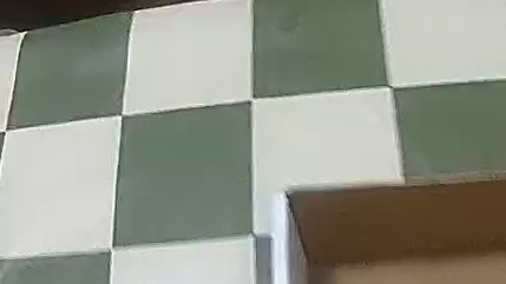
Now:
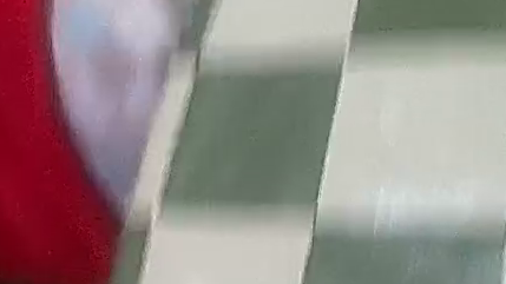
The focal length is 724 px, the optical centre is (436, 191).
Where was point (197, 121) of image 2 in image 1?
out of view
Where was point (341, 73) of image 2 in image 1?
out of view
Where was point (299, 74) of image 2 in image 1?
out of view
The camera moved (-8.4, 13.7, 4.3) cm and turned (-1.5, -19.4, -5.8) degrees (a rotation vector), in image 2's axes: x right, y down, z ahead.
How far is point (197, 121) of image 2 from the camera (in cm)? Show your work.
Match in image 1: out of view, so can't triangulate
Depth ≈ 31.3 cm
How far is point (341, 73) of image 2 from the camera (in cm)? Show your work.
Match in image 1: out of view, so can't triangulate
Depth ≈ 30.9 cm
